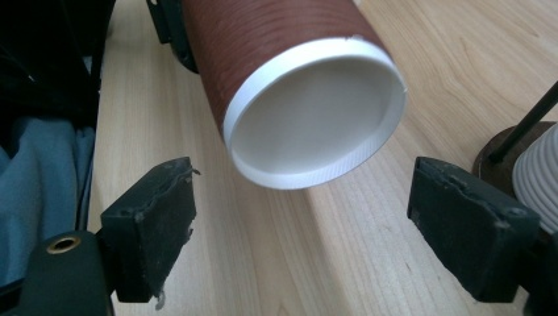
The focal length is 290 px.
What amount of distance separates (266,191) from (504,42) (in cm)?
25.3

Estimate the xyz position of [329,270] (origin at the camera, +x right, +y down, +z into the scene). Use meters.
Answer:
(0.032, 0.070, 0.176)

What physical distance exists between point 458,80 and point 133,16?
0.37 meters

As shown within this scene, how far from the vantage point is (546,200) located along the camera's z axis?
15.3cm

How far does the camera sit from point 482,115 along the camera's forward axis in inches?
8.67

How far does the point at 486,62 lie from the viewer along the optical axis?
0.810 feet

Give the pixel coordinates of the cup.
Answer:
(316, 112)

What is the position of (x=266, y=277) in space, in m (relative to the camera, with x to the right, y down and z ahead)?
(-0.007, 0.075, 0.179)

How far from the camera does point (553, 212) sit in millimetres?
152

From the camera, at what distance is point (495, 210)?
0.06 metres

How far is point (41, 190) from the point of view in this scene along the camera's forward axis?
0.20m

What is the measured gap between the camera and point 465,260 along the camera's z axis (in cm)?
7.1

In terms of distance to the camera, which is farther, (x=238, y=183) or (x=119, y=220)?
(x=238, y=183)

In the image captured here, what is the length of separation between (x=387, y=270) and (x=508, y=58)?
0.22 metres

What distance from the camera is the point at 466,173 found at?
0.08 m

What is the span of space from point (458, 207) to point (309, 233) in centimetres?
12.5

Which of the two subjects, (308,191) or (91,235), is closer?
(91,235)
